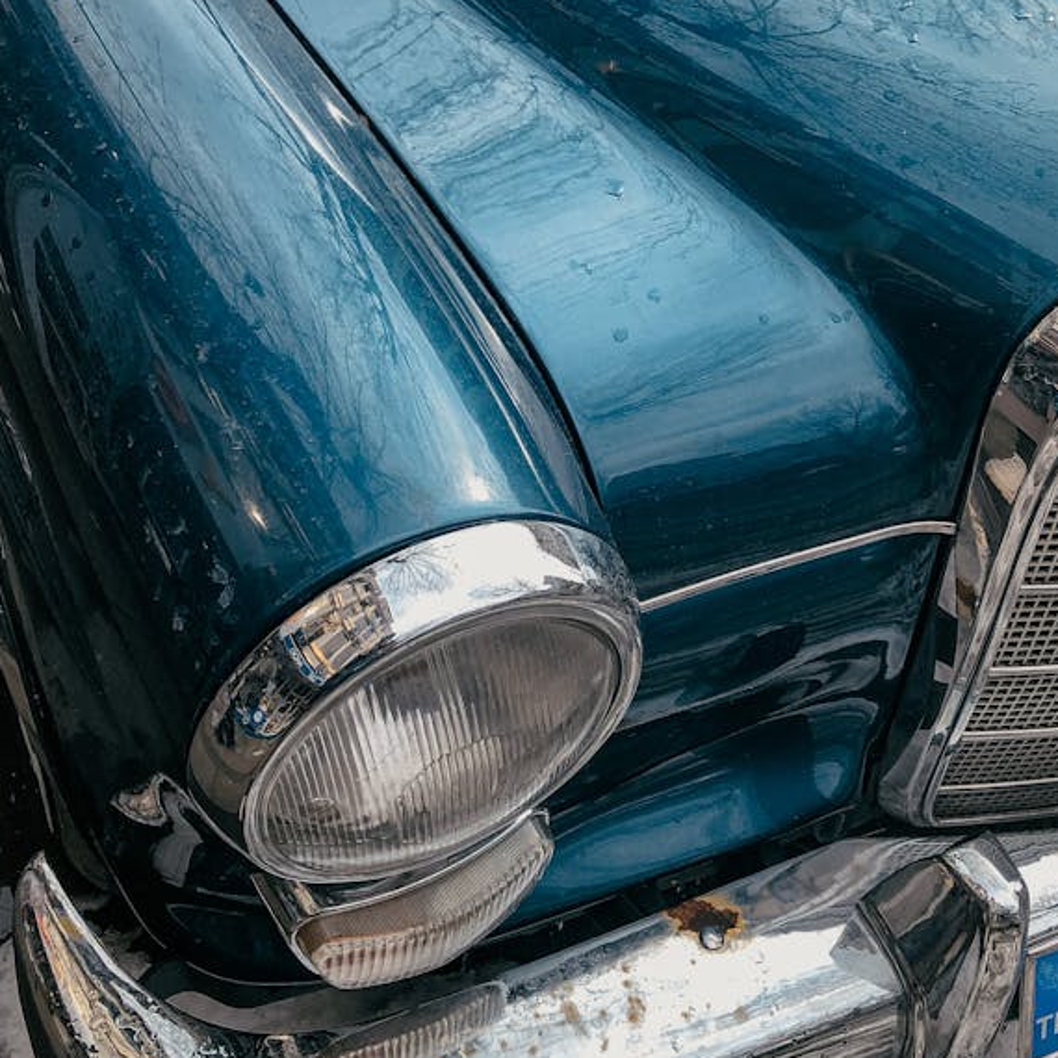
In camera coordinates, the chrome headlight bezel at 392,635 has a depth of 42 inches.
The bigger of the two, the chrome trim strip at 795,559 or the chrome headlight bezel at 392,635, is the chrome headlight bezel.
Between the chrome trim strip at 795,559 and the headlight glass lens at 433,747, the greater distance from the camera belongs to the chrome trim strip.
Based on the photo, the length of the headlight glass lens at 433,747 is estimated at 7 inches.
